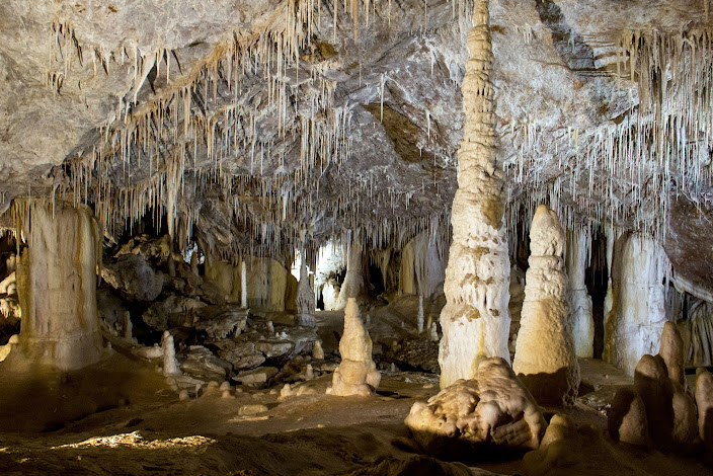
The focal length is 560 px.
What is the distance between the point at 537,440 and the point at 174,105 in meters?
7.14

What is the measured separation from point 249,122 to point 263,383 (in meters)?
6.37

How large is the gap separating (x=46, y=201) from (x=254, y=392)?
567cm

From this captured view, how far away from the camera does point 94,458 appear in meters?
3.11

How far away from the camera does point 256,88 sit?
364 inches

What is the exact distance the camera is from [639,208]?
14666mm

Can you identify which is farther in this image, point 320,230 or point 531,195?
point 320,230

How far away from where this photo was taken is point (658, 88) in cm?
918

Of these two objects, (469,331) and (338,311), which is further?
(338,311)

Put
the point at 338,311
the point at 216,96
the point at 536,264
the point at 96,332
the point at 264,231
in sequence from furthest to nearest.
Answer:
the point at 338,311 → the point at 264,231 → the point at 96,332 → the point at 216,96 → the point at 536,264

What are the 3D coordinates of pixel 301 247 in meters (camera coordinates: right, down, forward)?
(-2.06, 0.36, 20.63)

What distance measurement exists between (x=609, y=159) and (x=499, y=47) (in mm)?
4392

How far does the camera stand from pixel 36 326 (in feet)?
36.0

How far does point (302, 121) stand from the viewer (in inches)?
439

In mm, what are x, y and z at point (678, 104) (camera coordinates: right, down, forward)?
(5352, -2219, 9419)

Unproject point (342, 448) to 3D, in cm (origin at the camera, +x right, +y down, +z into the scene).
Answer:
(-12, 174, 460)

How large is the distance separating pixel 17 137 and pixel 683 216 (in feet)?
49.0

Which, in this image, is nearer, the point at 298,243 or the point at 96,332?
the point at 96,332

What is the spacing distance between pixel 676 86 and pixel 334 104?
18.9 feet

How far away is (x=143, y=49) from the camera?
24.0 feet

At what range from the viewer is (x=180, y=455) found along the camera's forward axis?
10.9 ft

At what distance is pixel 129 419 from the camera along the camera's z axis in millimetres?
9002

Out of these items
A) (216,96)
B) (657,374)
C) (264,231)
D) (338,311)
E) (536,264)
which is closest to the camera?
(657,374)
